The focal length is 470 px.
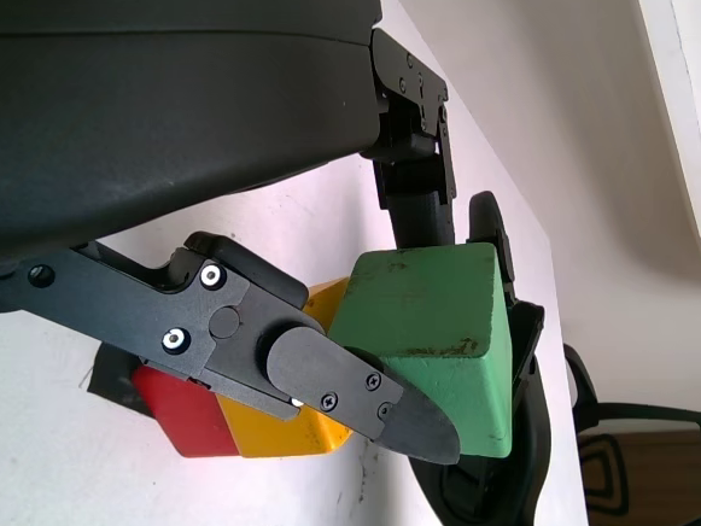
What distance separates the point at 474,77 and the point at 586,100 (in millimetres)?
131

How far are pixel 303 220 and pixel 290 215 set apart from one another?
0.012m

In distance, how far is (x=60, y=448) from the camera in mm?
162

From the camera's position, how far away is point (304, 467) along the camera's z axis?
259 millimetres

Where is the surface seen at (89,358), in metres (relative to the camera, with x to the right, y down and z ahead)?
(-0.098, 0.036, 0.176)

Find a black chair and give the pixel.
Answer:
(643,411)

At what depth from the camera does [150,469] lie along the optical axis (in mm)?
187

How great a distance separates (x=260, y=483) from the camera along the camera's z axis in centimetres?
23.1

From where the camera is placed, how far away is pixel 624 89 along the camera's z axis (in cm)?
52.4

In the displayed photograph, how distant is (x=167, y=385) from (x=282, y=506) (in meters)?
0.106

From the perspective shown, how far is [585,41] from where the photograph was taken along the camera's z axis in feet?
1.612

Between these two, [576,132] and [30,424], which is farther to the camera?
[576,132]

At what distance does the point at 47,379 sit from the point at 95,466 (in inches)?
1.43

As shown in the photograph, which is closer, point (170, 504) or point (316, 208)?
point (170, 504)

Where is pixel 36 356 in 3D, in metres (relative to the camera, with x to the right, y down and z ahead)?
(-0.109, 0.033, 0.161)

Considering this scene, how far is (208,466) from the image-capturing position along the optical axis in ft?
0.688

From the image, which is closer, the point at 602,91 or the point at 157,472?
the point at 157,472

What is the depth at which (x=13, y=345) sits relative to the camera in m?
0.157
